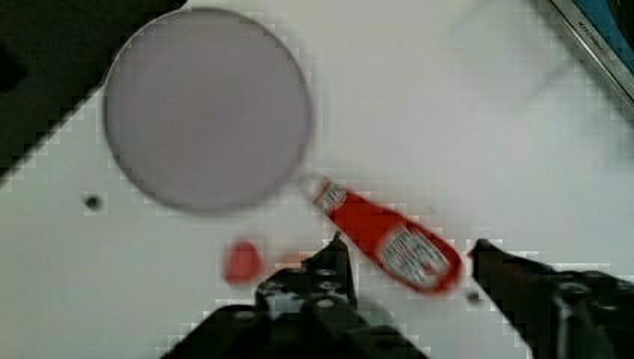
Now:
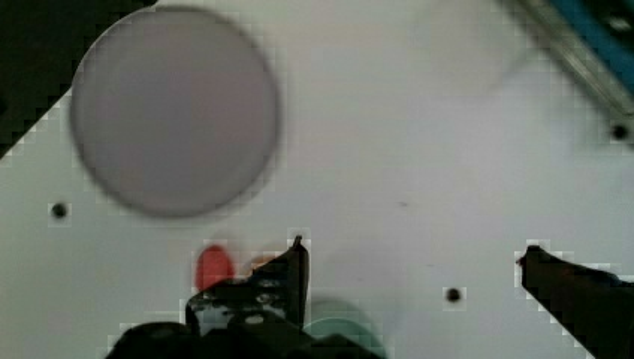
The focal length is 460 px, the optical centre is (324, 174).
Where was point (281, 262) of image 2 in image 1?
on the gripper
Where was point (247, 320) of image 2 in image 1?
on the gripper
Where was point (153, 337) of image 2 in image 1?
on the gripper
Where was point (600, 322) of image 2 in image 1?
on the gripper
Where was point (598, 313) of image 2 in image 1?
on the gripper
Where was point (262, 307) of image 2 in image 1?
on the gripper
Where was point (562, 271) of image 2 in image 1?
on the gripper
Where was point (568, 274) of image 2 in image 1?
on the gripper
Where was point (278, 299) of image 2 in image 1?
on the gripper
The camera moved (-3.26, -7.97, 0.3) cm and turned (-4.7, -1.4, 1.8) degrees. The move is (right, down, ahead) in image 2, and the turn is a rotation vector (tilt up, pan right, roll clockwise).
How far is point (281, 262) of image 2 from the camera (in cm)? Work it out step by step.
Match in image 1: it moves with the camera, so can't triangulate
Depth ≈ 13.9 cm
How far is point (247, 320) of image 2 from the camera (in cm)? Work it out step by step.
Match in image 1: it moves with the camera, so can't triangulate
Depth ≈ 10.2 cm
